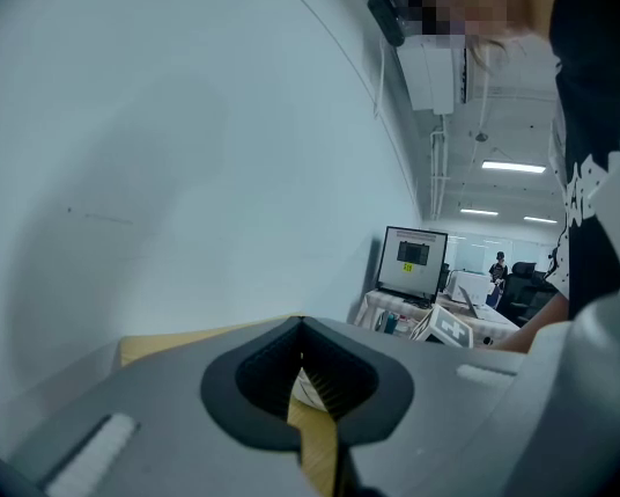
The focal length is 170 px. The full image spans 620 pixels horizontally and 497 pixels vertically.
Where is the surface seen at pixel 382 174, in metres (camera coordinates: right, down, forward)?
(0.593, -0.590, 1.280)

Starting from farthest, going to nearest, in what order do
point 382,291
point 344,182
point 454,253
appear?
point 454,253, point 382,291, point 344,182

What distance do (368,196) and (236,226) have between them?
93.1 centimetres

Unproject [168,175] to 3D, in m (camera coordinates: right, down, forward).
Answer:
(-0.304, -0.151, 0.286)

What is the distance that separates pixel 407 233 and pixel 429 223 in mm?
4676

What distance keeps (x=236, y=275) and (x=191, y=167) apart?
0.309 meters

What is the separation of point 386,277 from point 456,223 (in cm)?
484.8

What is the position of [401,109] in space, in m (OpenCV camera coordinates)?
(1.280, -1.837, 1.779)

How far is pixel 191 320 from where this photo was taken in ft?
1.267

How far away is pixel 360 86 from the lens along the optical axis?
2.731 ft

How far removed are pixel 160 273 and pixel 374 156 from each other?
1.331 meters

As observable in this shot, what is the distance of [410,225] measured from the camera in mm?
2736

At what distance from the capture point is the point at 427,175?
3270mm

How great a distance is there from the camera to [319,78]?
56.1 cm

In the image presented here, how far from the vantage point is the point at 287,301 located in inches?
26.35

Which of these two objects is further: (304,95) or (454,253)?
(454,253)

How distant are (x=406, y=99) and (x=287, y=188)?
251.7cm

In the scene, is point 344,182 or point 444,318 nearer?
point 444,318

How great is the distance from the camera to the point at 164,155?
10.57 inches

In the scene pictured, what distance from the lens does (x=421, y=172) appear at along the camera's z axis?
324.5cm

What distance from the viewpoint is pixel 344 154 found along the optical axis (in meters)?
0.799

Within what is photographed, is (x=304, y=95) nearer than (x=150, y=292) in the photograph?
No

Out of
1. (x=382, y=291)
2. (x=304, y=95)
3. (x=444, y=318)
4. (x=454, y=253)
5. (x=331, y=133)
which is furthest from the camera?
(x=454, y=253)
